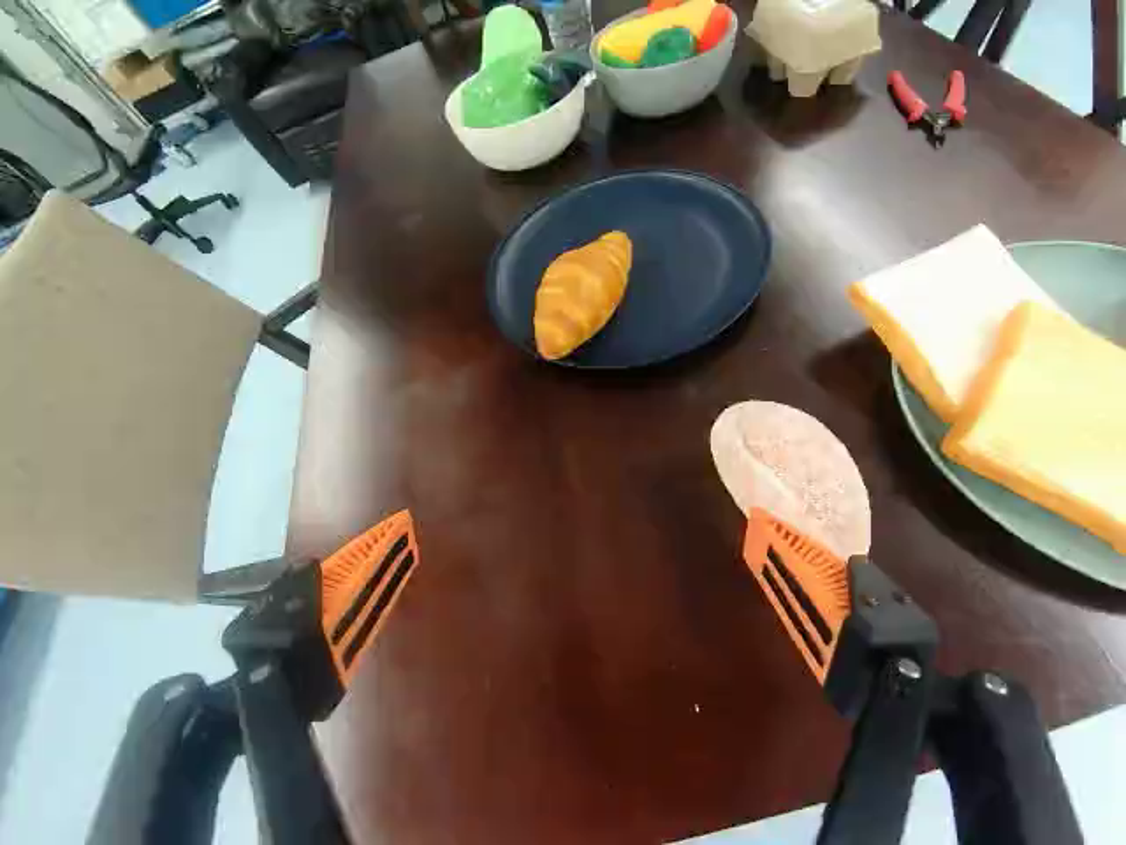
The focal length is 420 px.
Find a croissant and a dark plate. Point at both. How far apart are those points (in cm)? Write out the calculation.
Croissant: at (581, 293), depth ~ 32.8 cm
Dark plate: at (708, 271), depth ~ 37.1 cm
Gap across the image ~ 11.7 cm
Depth gap = 37.1 - 32.8 = 4.3 cm
Straight-line distance = sqrt(gap across the image**2 + depth gap**2) = sqrt(11.7**2 + 4.3**2) = 12.5 cm
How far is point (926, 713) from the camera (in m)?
0.094
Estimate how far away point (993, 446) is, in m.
0.227
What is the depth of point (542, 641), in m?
0.258
